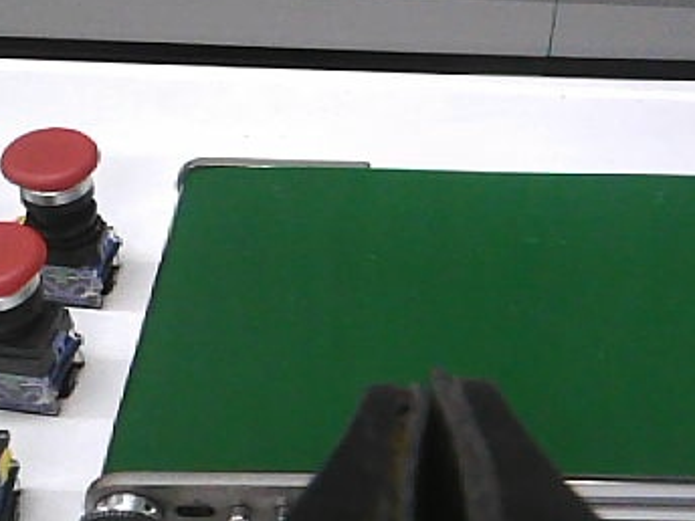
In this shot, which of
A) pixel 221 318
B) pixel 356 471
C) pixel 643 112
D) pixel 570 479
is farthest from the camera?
pixel 643 112

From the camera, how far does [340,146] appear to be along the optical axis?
53.8 centimetres

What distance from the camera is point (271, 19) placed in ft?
1.897

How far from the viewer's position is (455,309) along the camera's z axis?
35.7 centimetres

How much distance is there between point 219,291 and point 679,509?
17.5 cm

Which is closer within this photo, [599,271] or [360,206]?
[599,271]

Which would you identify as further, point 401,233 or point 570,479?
point 401,233

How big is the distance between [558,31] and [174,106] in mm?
226

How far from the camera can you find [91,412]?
1.356 feet

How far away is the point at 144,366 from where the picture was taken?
1.122 feet

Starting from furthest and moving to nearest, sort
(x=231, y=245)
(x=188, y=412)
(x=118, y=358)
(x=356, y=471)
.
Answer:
(x=118, y=358), (x=231, y=245), (x=188, y=412), (x=356, y=471)

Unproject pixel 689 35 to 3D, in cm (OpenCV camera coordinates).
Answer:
(20.1, -13.2, 56.7)

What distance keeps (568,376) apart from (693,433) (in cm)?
4.4

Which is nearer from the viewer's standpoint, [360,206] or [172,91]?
[360,206]

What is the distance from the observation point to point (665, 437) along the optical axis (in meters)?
0.314

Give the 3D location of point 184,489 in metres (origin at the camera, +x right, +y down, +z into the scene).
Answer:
(-0.048, 0.069, 0.306)

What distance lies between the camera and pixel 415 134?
0.546 metres

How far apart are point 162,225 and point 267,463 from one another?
8.25 inches

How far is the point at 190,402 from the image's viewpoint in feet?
1.081

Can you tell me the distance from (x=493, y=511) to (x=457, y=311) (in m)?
0.273

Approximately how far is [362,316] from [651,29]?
0.314 metres

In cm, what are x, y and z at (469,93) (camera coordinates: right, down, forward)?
(7.2, -9.8, 57.5)

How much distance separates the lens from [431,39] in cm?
58.1
